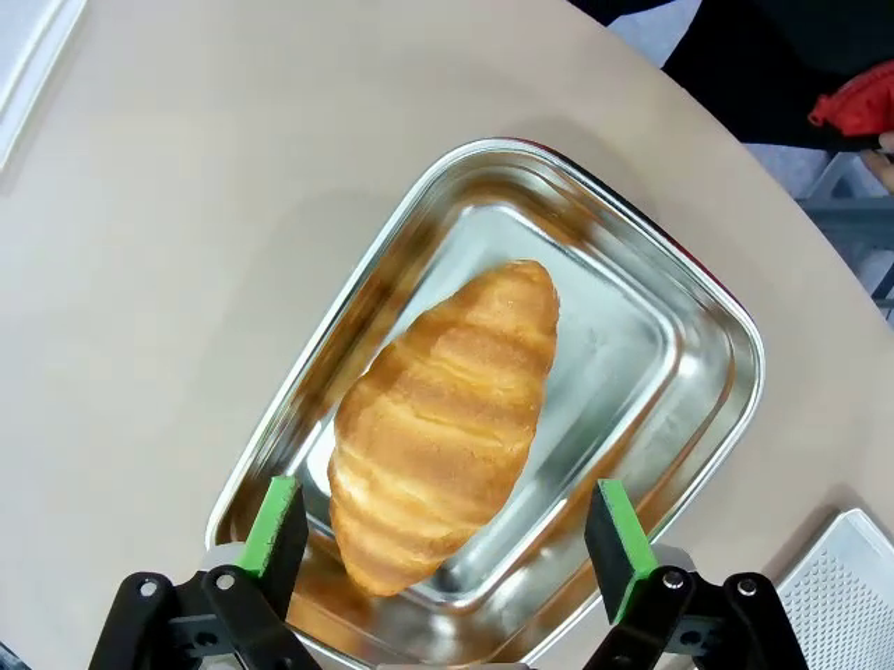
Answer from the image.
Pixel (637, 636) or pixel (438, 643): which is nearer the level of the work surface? pixel (438, 643)
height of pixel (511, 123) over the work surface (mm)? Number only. 0
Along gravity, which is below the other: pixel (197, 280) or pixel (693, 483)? pixel (197, 280)
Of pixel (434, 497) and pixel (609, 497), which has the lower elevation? pixel (434, 497)
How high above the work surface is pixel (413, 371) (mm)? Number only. 34
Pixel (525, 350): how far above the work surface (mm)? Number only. 33
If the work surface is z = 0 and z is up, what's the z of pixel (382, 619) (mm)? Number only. 29
